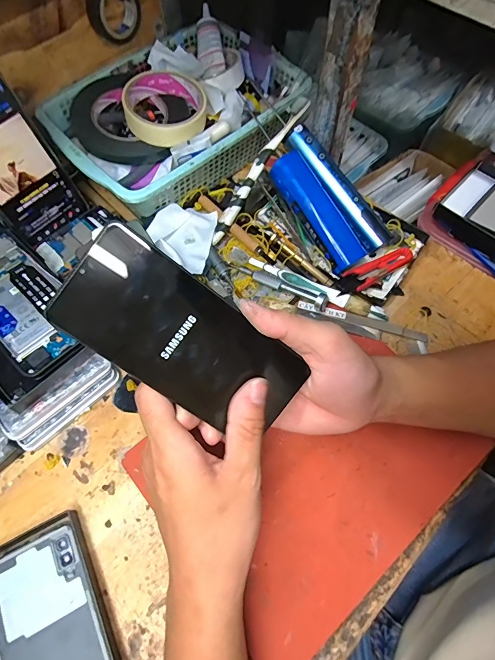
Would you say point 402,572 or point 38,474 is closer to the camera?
point 402,572

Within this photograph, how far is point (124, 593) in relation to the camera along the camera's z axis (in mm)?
288

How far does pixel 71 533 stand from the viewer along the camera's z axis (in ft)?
0.988

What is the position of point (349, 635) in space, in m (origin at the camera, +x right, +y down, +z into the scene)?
(0.073, 0.220, 0.273)

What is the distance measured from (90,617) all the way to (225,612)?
0.130 metres

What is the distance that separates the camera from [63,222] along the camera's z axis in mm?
403

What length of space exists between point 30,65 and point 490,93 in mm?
695

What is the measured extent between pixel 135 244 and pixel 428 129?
0.609m

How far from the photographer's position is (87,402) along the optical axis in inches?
13.52

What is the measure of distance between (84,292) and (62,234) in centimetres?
20.8

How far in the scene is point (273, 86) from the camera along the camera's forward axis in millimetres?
449

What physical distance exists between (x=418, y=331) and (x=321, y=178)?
18.4 centimetres

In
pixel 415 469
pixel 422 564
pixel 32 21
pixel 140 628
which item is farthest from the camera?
pixel 422 564

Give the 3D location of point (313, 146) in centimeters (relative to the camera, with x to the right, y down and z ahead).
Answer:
(6.9, -19.3, 39.5)

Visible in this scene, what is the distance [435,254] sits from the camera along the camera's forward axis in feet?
1.361

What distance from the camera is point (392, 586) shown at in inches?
11.24

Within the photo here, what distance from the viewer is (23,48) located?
14.69 inches

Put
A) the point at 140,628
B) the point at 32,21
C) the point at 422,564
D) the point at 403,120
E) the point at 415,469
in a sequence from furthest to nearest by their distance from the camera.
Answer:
the point at 403,120 > the point at 422,564 > the point at 32,21 > the point at 415,469 > the point at 140,628

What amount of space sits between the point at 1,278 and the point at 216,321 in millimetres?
236

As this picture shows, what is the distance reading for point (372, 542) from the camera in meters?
0.293

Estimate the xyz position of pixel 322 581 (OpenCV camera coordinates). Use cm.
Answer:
(5.6, 18.9, 28.4)

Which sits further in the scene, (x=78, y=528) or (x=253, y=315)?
(x=78, y=528)

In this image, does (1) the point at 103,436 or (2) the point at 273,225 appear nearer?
(1) the point at 103,436
